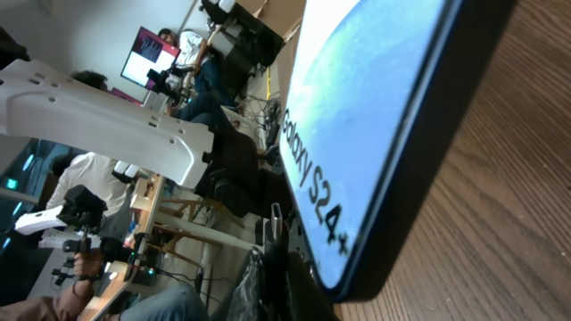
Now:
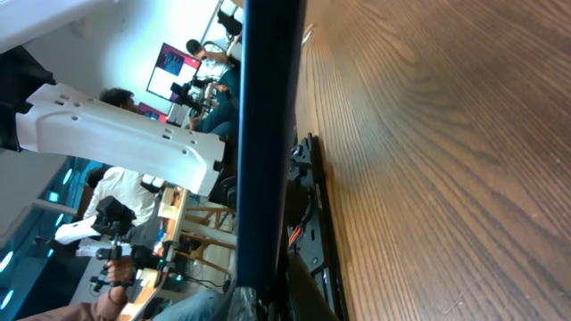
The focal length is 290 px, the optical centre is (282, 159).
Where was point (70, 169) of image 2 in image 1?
[32, 155]
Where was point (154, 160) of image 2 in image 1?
[139, 148]
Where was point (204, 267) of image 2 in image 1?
[176, 260]
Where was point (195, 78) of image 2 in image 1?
[174, 65]
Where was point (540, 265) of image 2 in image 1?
[525, 264]
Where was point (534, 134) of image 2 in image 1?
[523, 139]
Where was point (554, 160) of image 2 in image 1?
[541, 164]
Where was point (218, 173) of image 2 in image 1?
[206, 165]
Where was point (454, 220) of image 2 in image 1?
[443, 220]
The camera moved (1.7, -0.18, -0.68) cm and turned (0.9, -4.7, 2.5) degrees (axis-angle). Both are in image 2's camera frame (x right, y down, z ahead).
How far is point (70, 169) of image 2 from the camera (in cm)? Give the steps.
Match in image 1: (32, 155)
Lens distortion: small
Corrected for the turn = (32, 155) rotated by (-0.9, 4.7, -2.5) degrees = (71, 169)
Parallax in x = 71 - 70 = 1 px, too small to triangulate
Depth by eye ~ 388.3 cm
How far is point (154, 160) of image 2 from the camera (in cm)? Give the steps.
Match in image 1: (139, 148)
Lens distortion: small
Corrected for the turn = (139, 148) rotated by (-0.9, 4.7, -2.5) degrees = (167, 158)
Parallax in x = 167 - 154 = 13 px
Pixels from centre = 167 - 282 = -115 px
Depth = (focal length * move right - pixels from centre * move ahead) / parallax = (290 * 1.7 - (-115) * (-0.68)) / 13 = (493 - 78.2) / 13 = 414.8 / 13 = 31.9 cm
